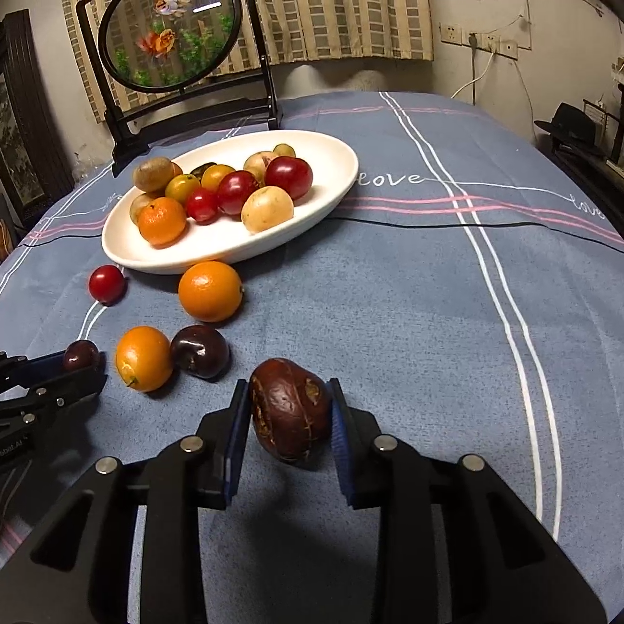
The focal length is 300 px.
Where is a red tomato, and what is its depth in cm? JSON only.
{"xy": [107, 283], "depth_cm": 20.4}
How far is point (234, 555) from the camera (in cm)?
9.4
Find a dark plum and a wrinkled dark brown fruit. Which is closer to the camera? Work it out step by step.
Dark plum: pixel (200, 351), depth ≈ 14.3 cm
Wrinkled dark brown fruit: pixel (289, 418), depth ≈ 9.4 cm
Compare the depths: 9.4 < 14.3
Closer to the camera: wrinkled dark brown fruit
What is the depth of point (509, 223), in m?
0.184
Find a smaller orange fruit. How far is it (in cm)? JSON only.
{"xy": [144, 358], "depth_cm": 13.9}
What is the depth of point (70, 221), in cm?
36.5
